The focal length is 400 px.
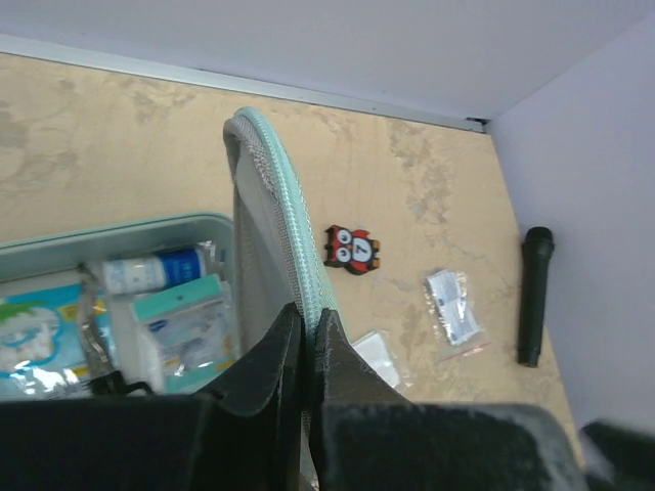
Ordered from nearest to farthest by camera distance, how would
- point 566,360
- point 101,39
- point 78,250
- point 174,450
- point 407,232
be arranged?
point 174,450, point 78,250, point 101,39, point 407,232, point 566,360

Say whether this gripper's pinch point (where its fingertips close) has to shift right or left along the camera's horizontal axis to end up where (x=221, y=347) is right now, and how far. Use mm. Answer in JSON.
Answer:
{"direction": "left", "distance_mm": 92}

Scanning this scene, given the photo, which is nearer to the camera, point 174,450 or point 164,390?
point 174,450

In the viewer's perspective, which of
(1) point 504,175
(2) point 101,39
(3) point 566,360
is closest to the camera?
(2) point 101,39

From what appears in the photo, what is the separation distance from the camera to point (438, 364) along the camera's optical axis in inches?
20.55

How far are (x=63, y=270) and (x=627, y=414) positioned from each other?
2.426 feet

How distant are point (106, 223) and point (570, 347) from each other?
684 millimetres

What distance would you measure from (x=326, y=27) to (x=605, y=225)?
49.6 centimetres

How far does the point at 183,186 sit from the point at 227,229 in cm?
10.4

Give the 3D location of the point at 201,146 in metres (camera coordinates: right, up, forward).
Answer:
(-0.149, 0.114, 0.444)

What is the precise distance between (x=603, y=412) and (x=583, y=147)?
413mm

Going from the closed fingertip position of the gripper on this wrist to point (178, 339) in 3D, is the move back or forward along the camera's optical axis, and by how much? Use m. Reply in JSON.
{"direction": "forward", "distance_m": 0.195}

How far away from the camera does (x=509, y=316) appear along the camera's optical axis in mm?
616

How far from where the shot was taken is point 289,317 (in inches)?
4.96

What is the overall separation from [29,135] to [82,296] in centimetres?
16.2

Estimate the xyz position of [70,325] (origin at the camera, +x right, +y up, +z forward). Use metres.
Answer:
(-0.215, -0.063, 0.321)

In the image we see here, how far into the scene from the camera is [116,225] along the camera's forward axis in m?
0.300

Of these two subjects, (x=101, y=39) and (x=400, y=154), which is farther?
(x=400, y=154)

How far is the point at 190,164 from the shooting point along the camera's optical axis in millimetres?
433

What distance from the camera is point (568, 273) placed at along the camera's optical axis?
2.123ft

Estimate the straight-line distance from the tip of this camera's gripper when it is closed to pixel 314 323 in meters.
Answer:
0.027

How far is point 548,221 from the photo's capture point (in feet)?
2.213

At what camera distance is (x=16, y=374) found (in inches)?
11.52

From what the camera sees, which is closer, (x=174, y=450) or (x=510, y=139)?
(x=174, y=450)

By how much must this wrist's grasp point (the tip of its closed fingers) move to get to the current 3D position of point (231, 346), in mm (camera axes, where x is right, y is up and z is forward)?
(-84, -64, 212)

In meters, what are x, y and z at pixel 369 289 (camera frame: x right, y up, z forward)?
(0.045, -0.052, 0.502)

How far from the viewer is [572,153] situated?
2.098 feet
